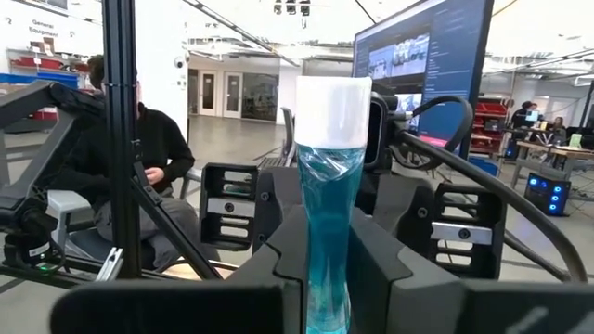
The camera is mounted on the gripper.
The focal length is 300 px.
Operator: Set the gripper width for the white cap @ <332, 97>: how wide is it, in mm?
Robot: 22
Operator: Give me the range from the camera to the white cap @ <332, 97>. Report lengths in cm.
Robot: 8.4
